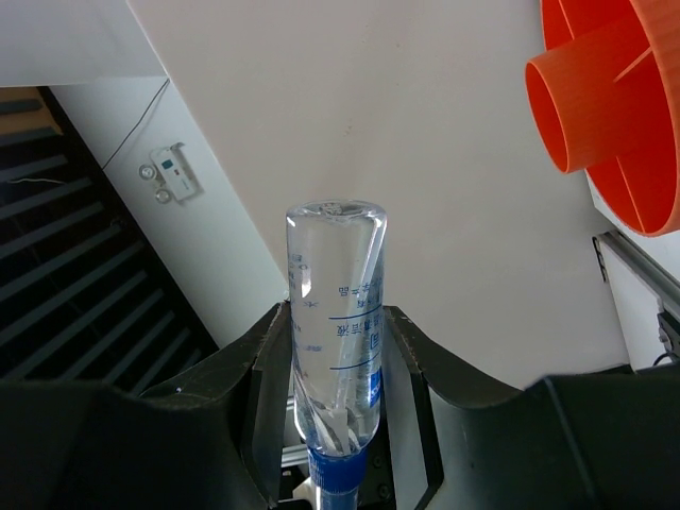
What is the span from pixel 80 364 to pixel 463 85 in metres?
1.996

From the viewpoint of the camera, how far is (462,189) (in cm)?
69.7

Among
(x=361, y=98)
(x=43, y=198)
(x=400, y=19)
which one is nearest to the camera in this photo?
(x=400, y=19)

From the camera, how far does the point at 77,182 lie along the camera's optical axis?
223.1 centimetres

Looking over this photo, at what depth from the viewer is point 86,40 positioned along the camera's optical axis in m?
1.449

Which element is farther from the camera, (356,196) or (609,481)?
(356,196)

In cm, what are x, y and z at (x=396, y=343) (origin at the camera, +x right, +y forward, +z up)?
(1.5, 10.3, -2.2)

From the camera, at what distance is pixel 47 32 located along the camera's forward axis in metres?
1.357

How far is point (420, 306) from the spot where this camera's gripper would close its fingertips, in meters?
0.671

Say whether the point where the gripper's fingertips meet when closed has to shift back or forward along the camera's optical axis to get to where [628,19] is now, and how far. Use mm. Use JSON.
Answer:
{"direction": "forward", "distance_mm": 43}

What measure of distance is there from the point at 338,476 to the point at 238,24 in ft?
2.232

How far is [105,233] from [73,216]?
182 mm

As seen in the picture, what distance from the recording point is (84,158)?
7.447 ft

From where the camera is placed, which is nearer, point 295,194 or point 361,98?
point 361,98

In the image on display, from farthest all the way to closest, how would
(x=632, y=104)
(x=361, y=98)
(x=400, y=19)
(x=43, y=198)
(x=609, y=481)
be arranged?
(x=43, y=198) > (x=361, y=98) > (x=400, y=19) > (x=632, y=104) > (x=609, y=481)

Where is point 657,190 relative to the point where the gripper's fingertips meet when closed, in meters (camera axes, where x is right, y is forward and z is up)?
(0.159, 0.057, 0.052)

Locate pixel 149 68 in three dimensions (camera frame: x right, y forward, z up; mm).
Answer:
(-754, 1672, 745)

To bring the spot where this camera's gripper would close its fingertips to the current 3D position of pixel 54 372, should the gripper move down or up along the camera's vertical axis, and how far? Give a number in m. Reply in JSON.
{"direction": "down", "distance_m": 0.490}

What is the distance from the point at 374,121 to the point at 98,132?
2099mm

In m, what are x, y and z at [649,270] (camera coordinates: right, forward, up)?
(0.416, 0.549, -0.023)

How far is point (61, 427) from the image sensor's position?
3.2 cm

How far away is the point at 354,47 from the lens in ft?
2.078

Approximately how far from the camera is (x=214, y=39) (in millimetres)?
657

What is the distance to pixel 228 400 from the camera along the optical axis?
6.5 cm

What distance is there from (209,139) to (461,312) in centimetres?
55.5

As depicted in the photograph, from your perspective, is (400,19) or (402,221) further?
(402,221)

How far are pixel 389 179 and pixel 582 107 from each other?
521mm
